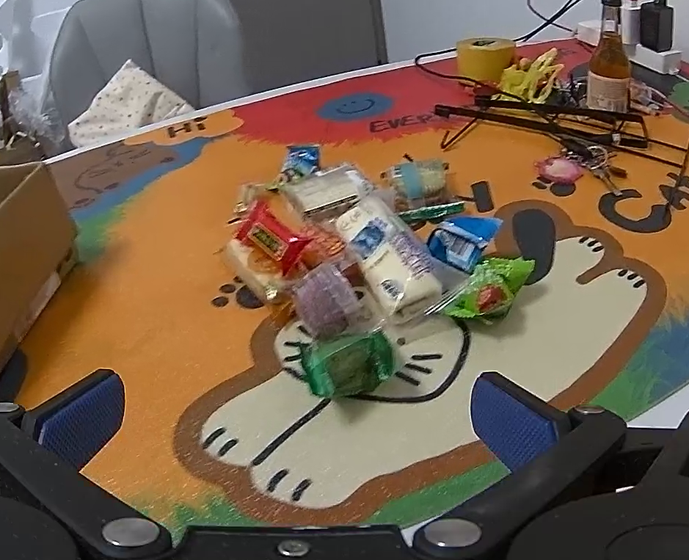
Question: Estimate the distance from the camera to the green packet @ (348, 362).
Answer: 30.6 cm

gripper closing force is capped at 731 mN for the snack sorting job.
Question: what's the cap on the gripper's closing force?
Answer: 731 mN

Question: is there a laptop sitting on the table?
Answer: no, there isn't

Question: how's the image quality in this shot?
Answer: it's bright enough but a bit soft and blurry.

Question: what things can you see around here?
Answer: wrapped snacks, a glass bottle, a roll of tape, keys, cables, a cardboard box, a grey chair

